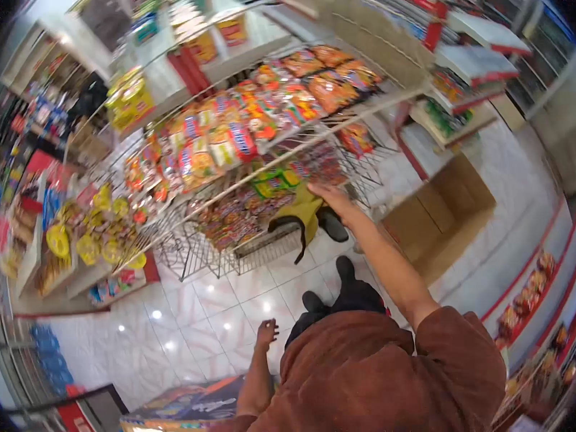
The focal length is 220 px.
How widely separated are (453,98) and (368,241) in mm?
1072

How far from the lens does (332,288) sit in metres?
1.349

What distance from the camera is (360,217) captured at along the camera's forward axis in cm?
48.1

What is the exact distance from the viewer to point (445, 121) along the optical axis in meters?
1.001

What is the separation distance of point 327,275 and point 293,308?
12.63 inches

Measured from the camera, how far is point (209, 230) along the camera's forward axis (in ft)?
3.438

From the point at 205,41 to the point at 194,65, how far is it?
0.081m

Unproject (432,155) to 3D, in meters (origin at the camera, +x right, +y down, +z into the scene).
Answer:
(1.137, -0.479, 1.428)

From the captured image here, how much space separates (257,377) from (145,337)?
1.740 metres

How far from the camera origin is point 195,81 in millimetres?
520

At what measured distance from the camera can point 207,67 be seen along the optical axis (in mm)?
500

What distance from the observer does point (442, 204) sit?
0.788 m

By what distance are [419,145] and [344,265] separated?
3.822ft

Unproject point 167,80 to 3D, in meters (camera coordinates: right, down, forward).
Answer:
(-0.351, -0.399, 0.491)

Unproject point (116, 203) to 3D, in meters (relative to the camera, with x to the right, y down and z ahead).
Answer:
(-0.580, -0.046, 0.587)

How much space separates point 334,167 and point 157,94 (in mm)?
821

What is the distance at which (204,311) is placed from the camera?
1.419 metres

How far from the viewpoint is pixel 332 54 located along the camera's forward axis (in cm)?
51.7
